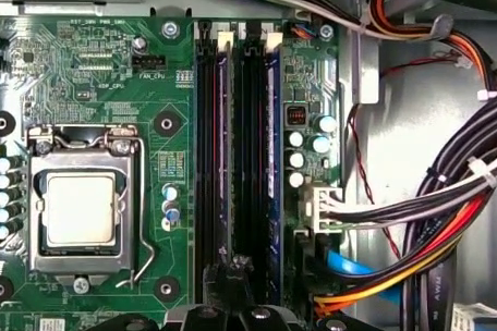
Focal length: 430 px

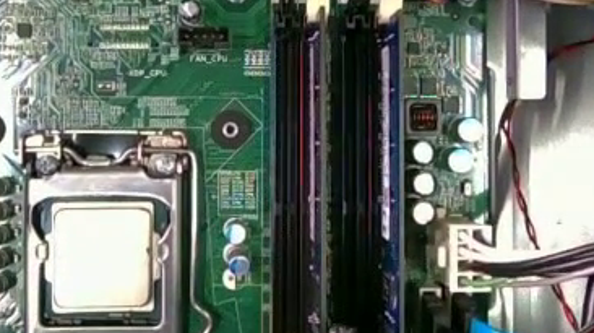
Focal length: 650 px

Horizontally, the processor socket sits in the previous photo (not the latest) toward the left.
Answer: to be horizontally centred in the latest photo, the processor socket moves right.
